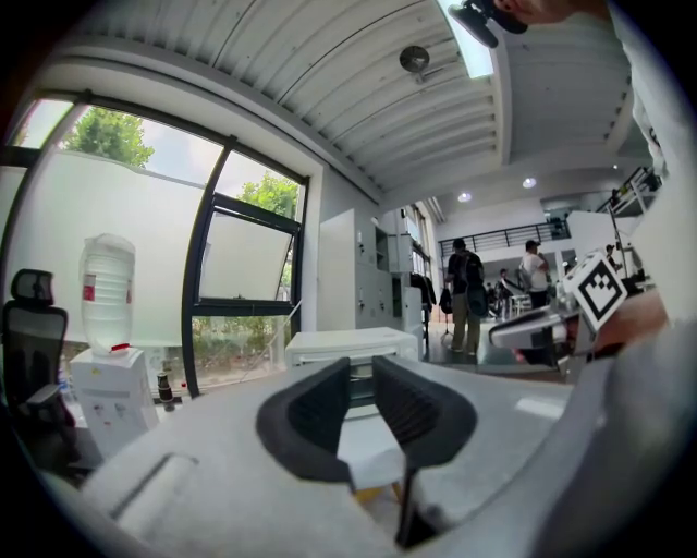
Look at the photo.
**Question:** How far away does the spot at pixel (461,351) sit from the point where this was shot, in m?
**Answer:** 2.13 meters.

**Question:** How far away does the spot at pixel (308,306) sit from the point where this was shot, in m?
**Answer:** 1.40 meters.

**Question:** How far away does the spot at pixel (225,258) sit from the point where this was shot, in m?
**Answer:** 1.14 meters.

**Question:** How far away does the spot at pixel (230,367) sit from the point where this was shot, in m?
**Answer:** 1.05 meters.

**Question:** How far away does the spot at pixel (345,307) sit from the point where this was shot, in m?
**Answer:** 1.15 meters.

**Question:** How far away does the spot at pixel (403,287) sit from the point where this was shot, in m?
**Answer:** 1.58 meters.

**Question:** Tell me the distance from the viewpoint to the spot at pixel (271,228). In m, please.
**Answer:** 1.43 meters.

